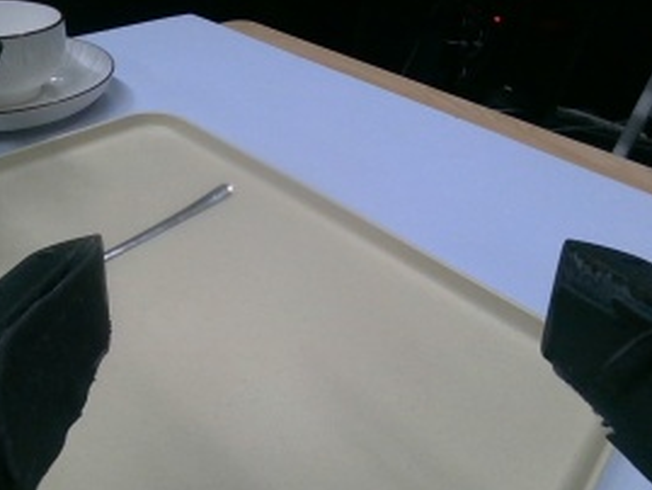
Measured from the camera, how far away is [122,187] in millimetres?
346

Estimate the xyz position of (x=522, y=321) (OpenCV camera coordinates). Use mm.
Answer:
(102, 40, 288)

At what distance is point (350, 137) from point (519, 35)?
1.694 m

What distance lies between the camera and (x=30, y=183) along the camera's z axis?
0.337 meters

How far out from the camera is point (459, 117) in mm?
544

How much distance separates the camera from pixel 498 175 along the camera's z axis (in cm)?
42.7

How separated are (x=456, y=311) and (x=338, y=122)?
0.235m

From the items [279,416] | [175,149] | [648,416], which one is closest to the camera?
[648,416]

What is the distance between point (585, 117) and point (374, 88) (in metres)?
1.582

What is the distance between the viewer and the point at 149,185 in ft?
1.160

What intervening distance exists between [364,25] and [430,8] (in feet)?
0.809

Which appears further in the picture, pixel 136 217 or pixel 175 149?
pixel 175 149

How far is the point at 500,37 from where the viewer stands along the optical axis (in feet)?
6.264

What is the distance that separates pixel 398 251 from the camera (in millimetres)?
323

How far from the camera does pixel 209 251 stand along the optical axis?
308mm

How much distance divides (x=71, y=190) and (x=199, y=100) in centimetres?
17.5

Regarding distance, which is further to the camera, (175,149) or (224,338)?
(175,149)

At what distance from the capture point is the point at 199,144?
1.321 ft

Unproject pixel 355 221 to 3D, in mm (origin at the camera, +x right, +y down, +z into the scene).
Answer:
(18, -15, 338)

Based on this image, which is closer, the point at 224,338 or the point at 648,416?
the point at 648,416

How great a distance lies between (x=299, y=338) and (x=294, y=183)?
0.431ft

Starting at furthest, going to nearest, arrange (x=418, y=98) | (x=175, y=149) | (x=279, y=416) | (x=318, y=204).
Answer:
(x=418, y=98) > (x=175, y=149) > (x=318, y=204) > (x=279, y=416)

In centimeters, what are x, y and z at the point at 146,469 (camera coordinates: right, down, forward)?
(-7.0, 8.8, 20.1)
